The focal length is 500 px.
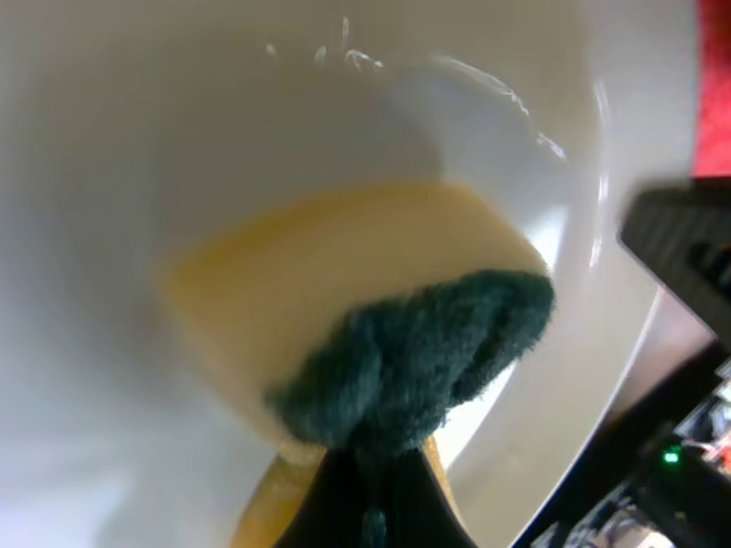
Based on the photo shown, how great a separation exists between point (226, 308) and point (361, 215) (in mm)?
29

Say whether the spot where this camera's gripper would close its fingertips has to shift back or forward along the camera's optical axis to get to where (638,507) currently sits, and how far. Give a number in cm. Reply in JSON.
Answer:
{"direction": "forward", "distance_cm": 26.1}

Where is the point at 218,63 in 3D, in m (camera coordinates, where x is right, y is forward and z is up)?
(-0.022, 0.074, 0.031)

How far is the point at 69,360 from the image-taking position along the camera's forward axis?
80 millimetres

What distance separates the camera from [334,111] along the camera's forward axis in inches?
3.37

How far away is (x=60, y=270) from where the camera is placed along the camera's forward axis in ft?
0.24

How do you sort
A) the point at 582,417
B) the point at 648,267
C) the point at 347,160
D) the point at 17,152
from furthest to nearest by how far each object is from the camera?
the point at 582,417 > the point at 648,267 > the point at 347,160 > the point at 17,152

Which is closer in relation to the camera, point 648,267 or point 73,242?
point 73,242

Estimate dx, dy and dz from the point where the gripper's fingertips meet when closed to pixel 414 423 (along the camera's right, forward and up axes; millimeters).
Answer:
(6, -16, 10)

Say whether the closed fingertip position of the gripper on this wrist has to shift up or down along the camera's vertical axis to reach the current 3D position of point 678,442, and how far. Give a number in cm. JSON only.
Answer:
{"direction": "down", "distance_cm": 9.2}

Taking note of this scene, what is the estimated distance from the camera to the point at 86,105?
6.8 cm

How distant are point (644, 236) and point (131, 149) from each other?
0.367 feet

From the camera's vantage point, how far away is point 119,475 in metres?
0.10

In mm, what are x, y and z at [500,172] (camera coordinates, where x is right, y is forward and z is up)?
(30, 109, 23)

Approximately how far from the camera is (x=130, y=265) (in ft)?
0.26

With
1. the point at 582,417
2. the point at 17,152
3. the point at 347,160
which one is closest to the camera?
the point at 17,152

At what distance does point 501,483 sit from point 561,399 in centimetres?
3.4

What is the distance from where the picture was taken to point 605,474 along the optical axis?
13.37 inches

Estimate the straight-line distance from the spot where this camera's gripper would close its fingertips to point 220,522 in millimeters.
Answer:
46

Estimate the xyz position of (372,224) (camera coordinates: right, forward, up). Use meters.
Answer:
(0.001, 0.089, 0.009)

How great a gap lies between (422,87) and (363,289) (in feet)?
0.13

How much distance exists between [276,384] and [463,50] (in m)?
0.07

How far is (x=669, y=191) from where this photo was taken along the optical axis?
11.3 cm

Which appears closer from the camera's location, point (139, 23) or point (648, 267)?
point (139, 23)

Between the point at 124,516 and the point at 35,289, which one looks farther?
the point at 124,516

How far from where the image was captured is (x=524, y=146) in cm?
10.9
